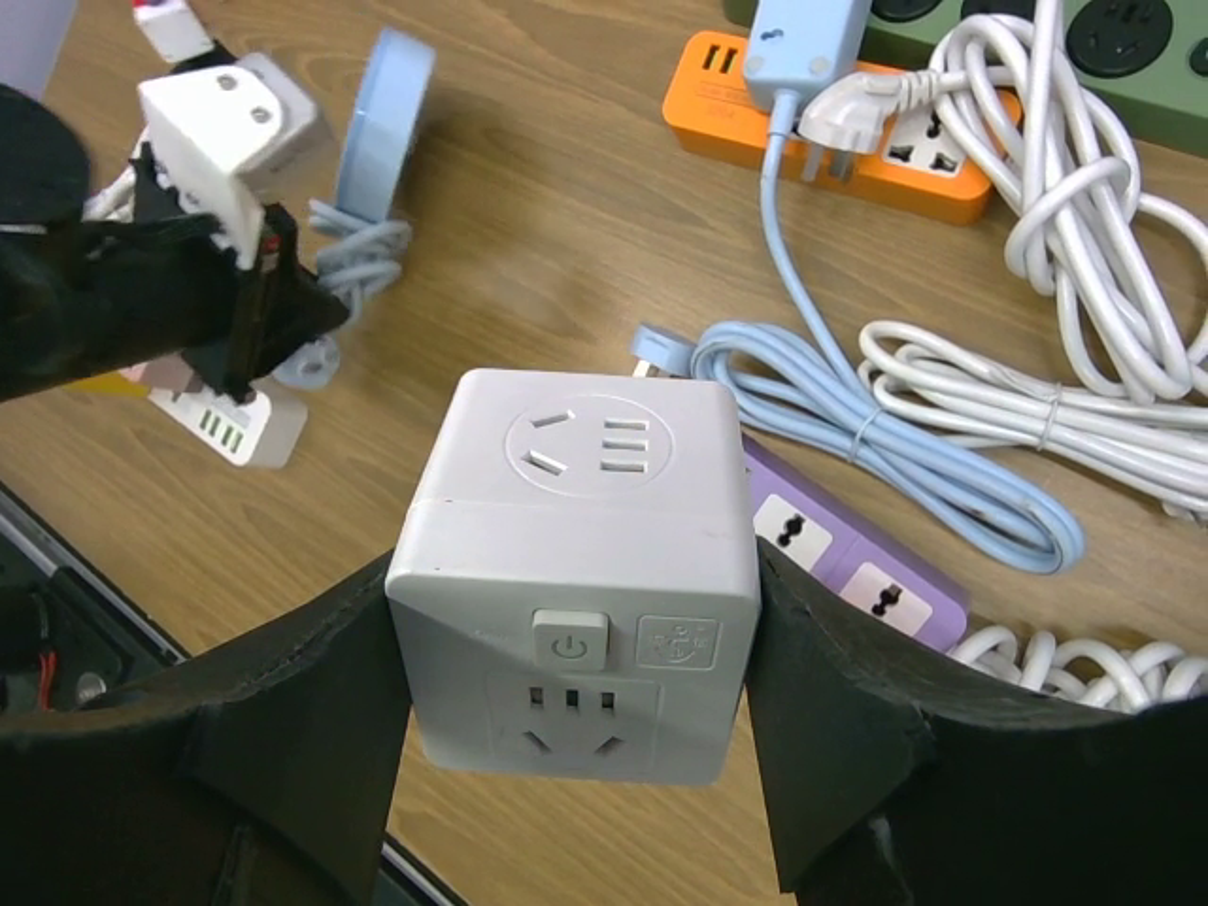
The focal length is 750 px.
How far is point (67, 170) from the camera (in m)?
0.231
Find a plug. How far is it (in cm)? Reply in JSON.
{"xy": [803, 46], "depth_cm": 31.4}
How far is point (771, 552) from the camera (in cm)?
13.4
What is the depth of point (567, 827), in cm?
40.0
